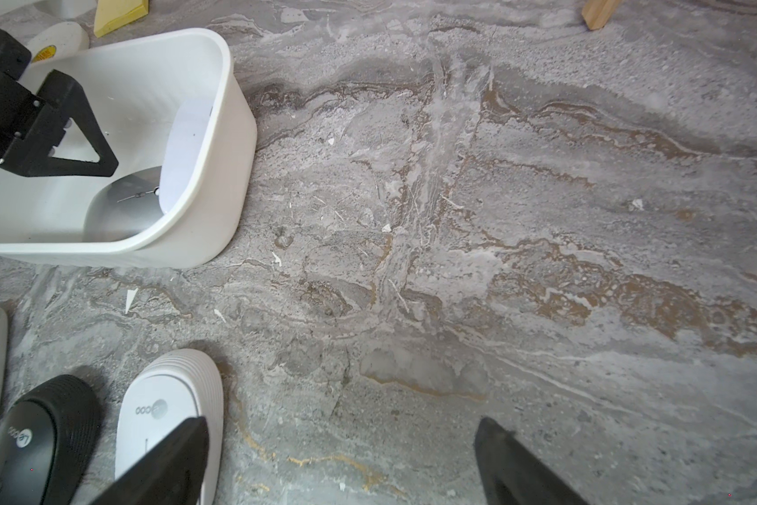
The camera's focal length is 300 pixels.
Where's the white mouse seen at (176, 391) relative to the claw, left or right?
left
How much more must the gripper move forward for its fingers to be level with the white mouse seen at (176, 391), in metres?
0.06
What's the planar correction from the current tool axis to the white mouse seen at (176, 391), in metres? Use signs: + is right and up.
-0.09, -0.05
